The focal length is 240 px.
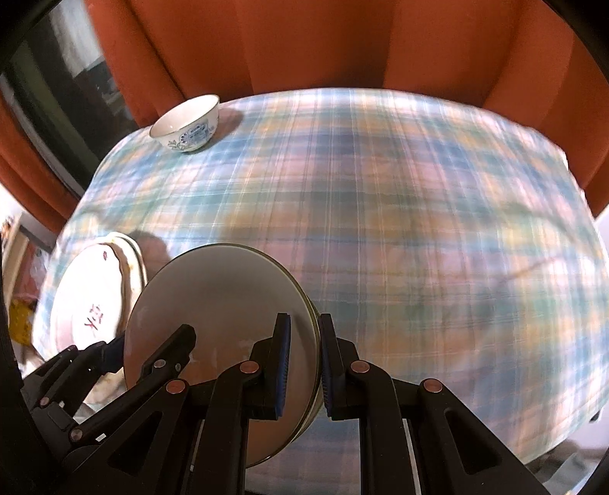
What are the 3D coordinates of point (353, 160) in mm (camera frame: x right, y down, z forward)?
(62, -111, 284)

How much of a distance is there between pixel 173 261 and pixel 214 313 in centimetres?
4.4

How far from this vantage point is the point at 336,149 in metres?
0.298

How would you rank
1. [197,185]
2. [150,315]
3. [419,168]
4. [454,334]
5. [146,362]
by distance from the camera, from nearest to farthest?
1. [146,362]
2. [150,315]
3. [454,334]
4. [419,168]
5. [197,185]

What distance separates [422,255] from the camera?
8.34 inches

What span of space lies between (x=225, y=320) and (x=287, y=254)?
3.91 inches

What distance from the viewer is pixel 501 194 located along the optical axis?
23.7 cm

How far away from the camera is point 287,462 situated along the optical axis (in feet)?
0.436

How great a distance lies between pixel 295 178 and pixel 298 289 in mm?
199

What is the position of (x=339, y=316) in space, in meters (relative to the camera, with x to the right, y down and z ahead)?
(0.030, 0.058, 0.194)

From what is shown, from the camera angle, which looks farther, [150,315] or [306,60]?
[306,60]

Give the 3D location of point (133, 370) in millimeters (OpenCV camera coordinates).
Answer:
(-104, 73, 102)

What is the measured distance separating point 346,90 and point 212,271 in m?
0.407

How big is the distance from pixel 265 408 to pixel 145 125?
0.704 m

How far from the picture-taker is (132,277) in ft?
0.614

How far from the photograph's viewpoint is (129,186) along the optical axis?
1.088 feet

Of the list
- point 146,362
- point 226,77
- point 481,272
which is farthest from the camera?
point 226,77

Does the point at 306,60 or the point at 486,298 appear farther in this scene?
the point at 306,60

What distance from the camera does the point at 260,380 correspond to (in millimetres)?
70

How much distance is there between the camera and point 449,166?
10.53 inches

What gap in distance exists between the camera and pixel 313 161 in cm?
29.1

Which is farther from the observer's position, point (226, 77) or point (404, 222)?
point (226, 77)

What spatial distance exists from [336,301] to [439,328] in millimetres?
98
